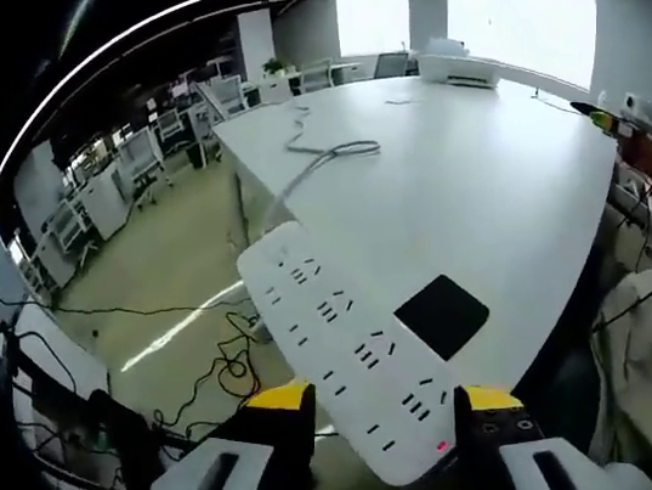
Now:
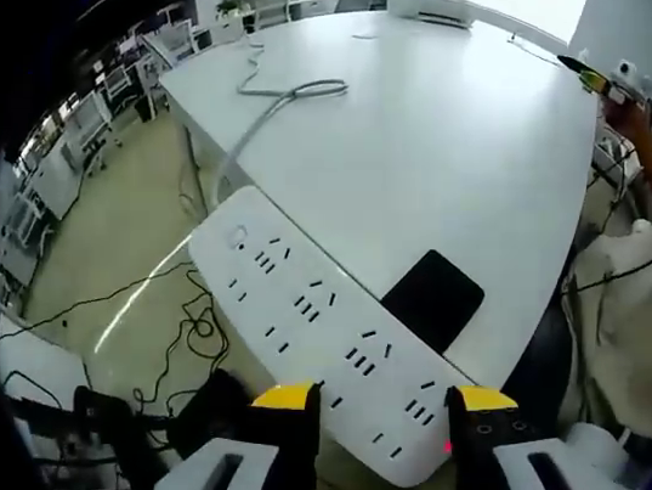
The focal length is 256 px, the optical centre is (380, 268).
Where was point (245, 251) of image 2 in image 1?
[284, 267]
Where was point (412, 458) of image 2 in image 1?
[406, 456]
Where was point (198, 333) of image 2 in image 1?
[231, 373]
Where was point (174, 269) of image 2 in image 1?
[214, 307]
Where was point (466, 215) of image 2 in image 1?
[477, 248]
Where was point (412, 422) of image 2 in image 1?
[408, 416]
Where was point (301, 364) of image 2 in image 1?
[316, 356]
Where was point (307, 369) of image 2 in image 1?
[320, 360]
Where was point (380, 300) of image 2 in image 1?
[393, 312]
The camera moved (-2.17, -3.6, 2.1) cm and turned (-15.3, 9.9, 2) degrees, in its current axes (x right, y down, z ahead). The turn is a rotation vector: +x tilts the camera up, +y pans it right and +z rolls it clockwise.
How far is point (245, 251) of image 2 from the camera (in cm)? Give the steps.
In image 1: (284, 267)
Lens distortion: too large to triangulate
Depth by eye ≈ 15.1 cm
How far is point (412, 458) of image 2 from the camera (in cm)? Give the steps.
In image 1: (406, 456)
Lens distortion: too large to triangulate
Depth by eye ≈ 10.7 cm
